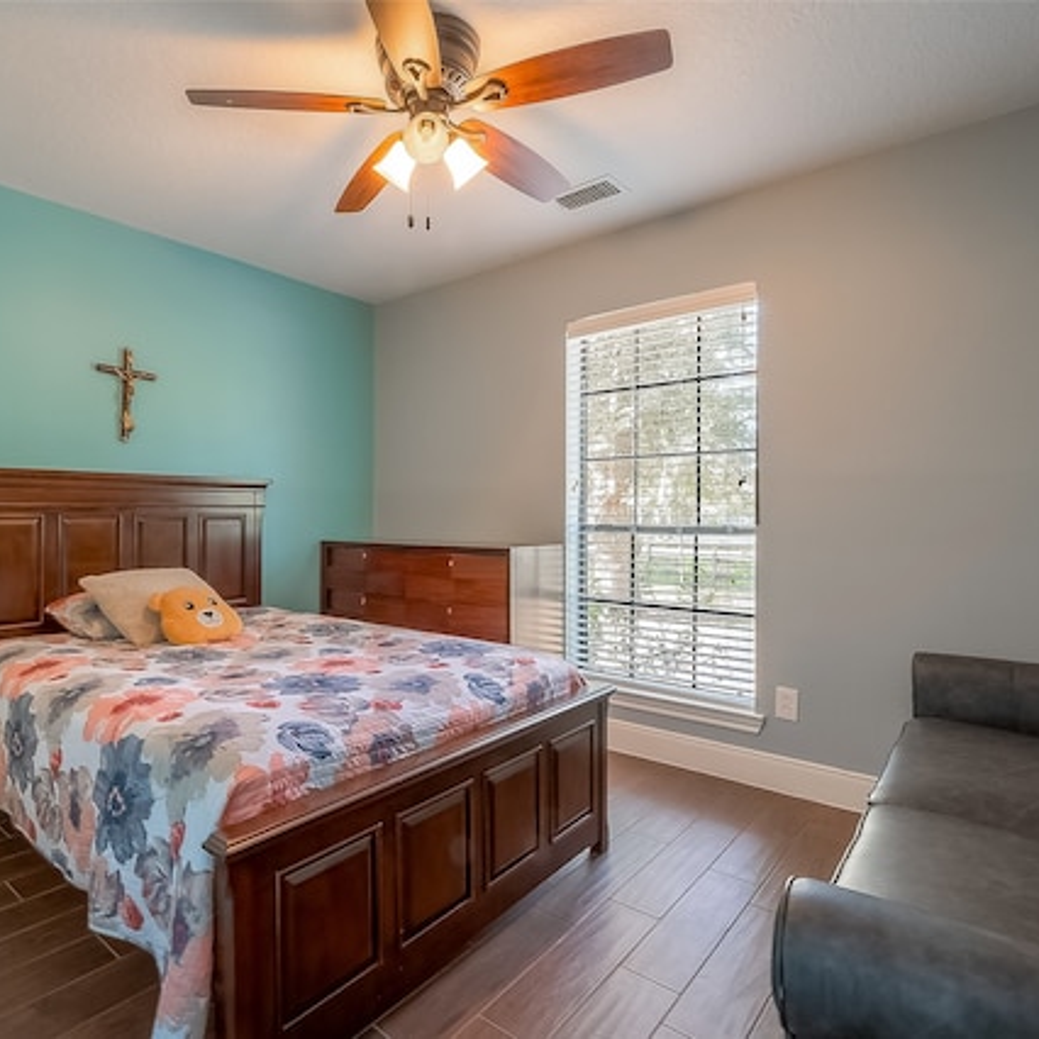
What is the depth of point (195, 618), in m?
2.73
